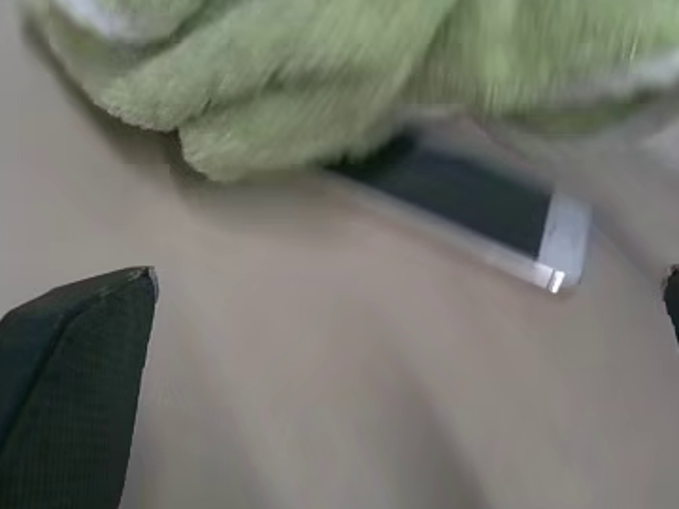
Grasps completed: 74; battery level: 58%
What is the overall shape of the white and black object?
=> A flat rectangle with rounded corners
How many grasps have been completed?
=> 74 grasps have been completed.
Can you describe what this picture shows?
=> A white smartphone with a dark screen lies partly under a fuzzy green cloth on a pale surface, with dark gripper fingers at the left and right edges.
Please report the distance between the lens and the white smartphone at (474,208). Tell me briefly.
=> Roughly 0.257 m.
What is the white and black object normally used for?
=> It is normally used for making calls, sending messages and running apps.
